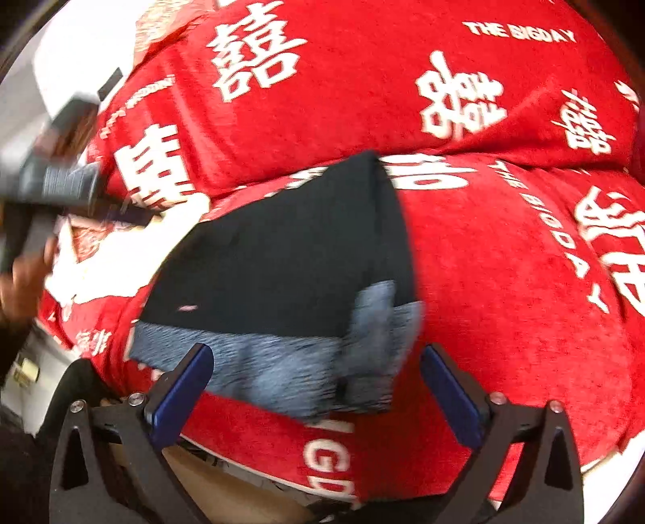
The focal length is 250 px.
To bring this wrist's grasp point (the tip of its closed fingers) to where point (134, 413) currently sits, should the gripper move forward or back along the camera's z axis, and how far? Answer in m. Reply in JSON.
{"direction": "back", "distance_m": 0.073}

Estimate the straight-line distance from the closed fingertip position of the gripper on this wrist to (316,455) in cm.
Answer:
10.5

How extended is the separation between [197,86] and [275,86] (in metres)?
0.245

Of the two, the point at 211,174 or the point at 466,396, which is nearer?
the point at 466,396

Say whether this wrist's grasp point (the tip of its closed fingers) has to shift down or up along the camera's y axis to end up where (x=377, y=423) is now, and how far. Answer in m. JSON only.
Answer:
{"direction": "down", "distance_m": 0.066}

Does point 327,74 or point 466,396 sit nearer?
point 466,396

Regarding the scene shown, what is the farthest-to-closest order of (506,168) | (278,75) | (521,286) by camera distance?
(278,75) > (506,168) > (521,286)

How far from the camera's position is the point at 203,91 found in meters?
0.449

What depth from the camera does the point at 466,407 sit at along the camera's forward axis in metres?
0.065

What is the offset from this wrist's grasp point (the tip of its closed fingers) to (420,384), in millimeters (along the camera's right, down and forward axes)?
(71, 40, 22)

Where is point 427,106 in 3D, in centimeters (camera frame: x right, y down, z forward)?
(19.9, -30.5, 33.9)

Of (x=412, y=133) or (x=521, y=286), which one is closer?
(x=521, y=286)

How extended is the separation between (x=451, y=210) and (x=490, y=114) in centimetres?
27.5

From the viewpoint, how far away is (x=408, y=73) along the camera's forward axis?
313 mm

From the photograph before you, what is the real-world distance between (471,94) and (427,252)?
0.361 metres

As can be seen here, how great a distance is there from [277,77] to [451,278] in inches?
19.45

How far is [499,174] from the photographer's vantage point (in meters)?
0.307

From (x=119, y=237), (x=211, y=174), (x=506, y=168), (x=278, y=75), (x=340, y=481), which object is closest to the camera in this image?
(x=340, y=481)

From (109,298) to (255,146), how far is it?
1.583 feet

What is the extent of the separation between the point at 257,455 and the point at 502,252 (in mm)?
293

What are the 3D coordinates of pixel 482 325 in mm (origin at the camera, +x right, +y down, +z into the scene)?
(127, 39, 157)

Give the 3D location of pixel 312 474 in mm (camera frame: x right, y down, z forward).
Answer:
(-3, 157, 150)

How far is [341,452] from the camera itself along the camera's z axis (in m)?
0.148

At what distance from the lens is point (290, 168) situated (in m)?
0.520

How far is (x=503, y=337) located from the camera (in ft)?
0.473

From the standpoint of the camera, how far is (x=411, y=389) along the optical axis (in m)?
0.152

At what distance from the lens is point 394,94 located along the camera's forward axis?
1.135 feet
